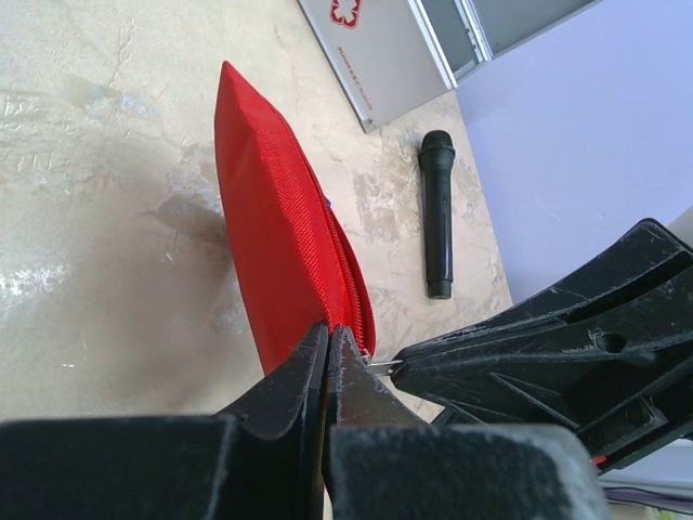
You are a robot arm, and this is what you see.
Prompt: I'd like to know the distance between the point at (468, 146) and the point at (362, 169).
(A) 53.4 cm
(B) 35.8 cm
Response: B

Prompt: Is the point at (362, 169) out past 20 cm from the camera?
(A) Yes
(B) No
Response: A

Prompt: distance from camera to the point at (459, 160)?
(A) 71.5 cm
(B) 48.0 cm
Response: A

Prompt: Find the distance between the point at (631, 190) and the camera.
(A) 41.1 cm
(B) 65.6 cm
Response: B

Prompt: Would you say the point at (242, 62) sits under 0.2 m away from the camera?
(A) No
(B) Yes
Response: A

